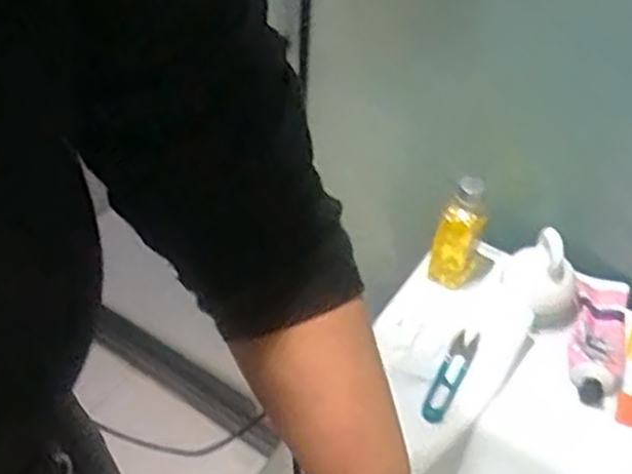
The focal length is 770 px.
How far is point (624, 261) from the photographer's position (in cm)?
82.2

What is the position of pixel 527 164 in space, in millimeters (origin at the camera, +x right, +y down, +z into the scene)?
(224, -77, 827)

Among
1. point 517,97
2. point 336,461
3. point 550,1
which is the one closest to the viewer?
point 336,461

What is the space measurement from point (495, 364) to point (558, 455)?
9.1 centimetres

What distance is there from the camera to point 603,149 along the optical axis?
0.791 metres

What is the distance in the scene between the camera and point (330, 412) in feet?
1.297

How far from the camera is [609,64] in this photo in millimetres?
708

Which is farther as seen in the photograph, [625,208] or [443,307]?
[625,208]

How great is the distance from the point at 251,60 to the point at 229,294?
122mm

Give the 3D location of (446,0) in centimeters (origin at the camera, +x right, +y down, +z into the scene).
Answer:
(12.6, -22.9, 75.3)

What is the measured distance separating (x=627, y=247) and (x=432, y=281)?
22.0 centimetres

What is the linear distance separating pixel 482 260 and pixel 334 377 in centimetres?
42.4

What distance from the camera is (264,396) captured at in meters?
0.419

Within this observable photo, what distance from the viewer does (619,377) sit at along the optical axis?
689mm

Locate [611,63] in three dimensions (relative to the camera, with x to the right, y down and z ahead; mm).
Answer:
(267, -157, 706)

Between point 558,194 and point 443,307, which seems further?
point 558,194

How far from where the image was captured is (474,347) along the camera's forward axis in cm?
71.1

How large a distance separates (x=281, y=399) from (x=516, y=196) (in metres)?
0.521

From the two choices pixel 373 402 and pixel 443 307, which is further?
pixel 443 307

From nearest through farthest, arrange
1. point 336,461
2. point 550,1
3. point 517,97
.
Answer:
point 336,461 → point 550,1 → point 517,97

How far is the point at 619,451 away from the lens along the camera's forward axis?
0.667 m

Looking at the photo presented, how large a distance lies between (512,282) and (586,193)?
17.9 cm

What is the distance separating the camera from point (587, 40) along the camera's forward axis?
0.701 meters
